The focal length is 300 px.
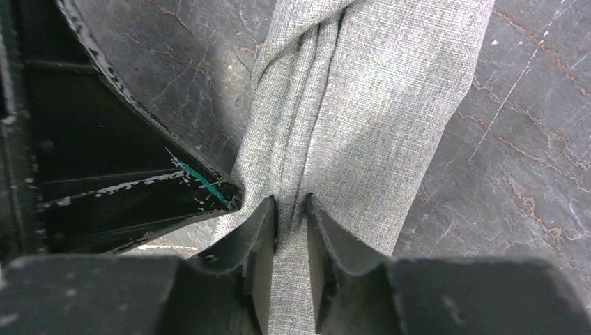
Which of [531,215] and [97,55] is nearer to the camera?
[97,55]

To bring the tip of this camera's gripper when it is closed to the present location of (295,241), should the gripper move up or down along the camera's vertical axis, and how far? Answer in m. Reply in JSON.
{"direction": "down", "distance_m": 0.022}

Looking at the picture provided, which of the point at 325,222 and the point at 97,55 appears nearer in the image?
the point at 97,55

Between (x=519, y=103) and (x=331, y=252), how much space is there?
0.14m

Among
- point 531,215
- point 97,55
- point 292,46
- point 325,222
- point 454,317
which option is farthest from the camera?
point 531,215

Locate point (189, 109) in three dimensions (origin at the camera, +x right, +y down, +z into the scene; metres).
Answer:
(-0.054, -0.030, 0.155)

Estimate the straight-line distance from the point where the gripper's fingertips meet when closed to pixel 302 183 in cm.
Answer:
1.2

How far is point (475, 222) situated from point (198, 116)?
0.16 meters

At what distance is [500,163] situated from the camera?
0.16m

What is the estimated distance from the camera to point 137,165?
0.11 metres

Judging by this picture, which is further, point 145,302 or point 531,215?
point 531,215

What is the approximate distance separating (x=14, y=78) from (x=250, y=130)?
0.09 m

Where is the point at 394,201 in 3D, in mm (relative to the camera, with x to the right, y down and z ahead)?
(52, 17, 155)

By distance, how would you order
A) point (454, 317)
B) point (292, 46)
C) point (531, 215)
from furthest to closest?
point (531, 215)
point (292, 46)
point (454, 317)

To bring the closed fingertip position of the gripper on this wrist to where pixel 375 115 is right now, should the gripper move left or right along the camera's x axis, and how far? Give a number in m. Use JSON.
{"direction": "right", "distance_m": 0.041}

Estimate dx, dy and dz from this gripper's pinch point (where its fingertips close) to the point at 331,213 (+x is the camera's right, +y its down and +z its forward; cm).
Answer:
(2.1, 0.7, 0.9)

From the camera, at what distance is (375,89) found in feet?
0.47

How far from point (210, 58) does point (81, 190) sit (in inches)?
3.45

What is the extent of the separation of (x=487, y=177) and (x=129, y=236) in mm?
171

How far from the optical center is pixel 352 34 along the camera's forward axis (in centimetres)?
14.0

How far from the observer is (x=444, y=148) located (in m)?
0.16

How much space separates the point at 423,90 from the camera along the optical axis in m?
0.14

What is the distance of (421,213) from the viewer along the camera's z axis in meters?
0.16

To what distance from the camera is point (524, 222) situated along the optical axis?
16.3 centimetres

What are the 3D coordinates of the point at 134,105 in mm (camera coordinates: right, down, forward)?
(-52, -21, 97)

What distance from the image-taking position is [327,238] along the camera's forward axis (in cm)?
9.2
